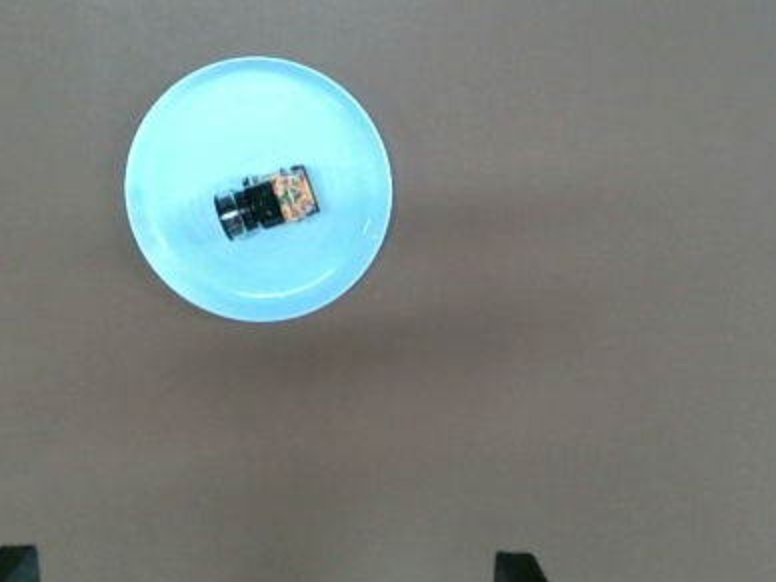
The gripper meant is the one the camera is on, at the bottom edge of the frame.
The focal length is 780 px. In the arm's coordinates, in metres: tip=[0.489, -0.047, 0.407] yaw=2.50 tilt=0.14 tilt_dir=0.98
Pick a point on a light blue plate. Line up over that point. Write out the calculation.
Light blue plate: pixel (233, 121)
Going straight down, the gripper lands at: (299, 229)
Gap right in the image ~ -0.044 m
Gap up in the image ~ 0.077 m
Image right, in the arm's axes = (cos(yaw), sin(yaw)) = (cos(2.50), sin(2.50)) = (-0.801, 0.598)
Image up, in the arm's axes = (-sin(yaw), cos(yaw)) = (-0.598, -0.801)
Move = gap right * image right + gap up * image up = -0.044 * (-0.801, 0.598) + 0.077 * (-0.598, -0.801) = (-0.011, -0.088) m
New position = tip + move = (0.489, -0.047) + (-0.011, -0.088) = (0.478, -0.135) m
Length of the move = sqrt((-0.011)**2 + (-0.088)**2) = 0.089 m
Lined up before the move (within 0.02 m)? 0.089 >= 0.02, so no
